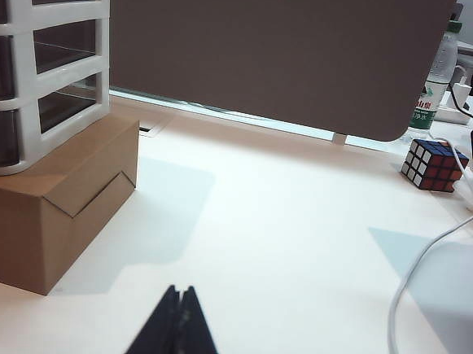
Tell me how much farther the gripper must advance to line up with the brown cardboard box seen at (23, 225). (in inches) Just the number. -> 5.2
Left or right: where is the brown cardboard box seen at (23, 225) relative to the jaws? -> left
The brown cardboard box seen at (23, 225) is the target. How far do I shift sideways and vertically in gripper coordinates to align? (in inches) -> left 5.1, down 3.8
